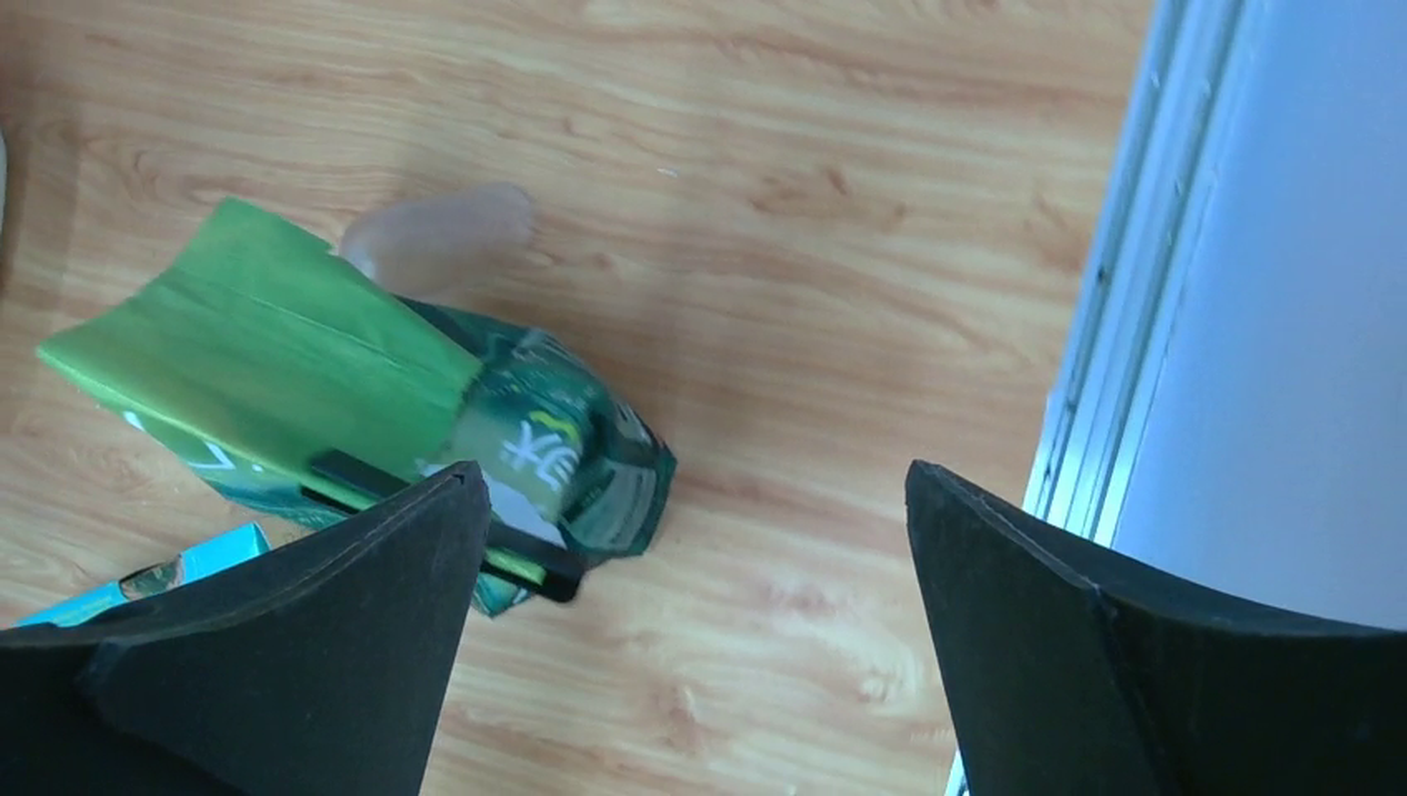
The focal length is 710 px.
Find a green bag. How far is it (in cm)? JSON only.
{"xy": [261, 357], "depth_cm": 26.1}
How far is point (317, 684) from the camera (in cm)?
8.5
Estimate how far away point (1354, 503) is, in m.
0.252
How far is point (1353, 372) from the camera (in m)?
0.266
